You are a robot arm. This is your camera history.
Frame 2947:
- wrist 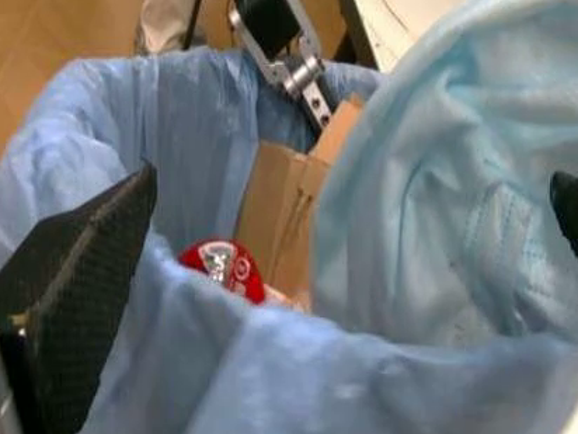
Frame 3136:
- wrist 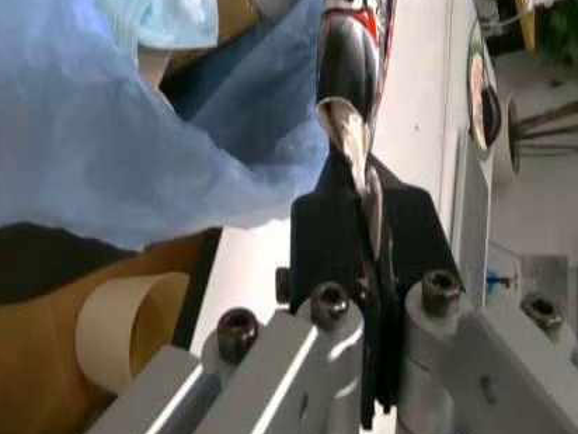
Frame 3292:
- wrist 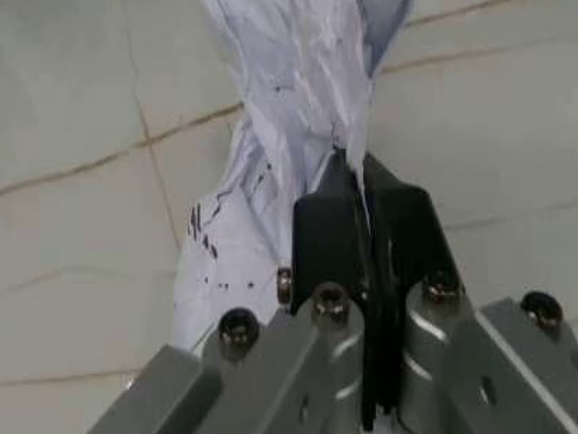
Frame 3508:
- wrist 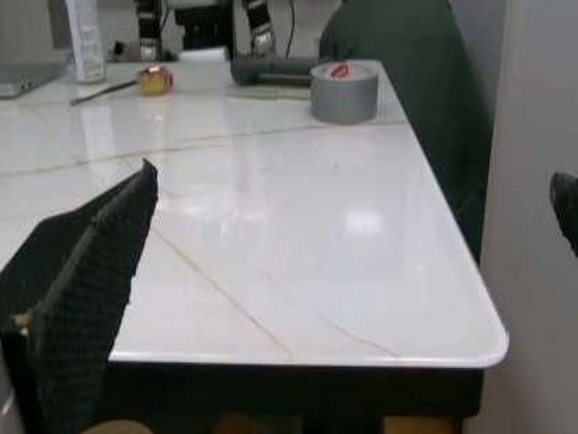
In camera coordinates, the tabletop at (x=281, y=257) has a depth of 0.39 m.
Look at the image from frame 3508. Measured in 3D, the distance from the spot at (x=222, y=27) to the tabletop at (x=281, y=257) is 0.88 m.
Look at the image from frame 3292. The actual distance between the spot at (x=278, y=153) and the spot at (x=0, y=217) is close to 0.21 m.
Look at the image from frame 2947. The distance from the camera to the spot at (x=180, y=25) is 1.57 m.
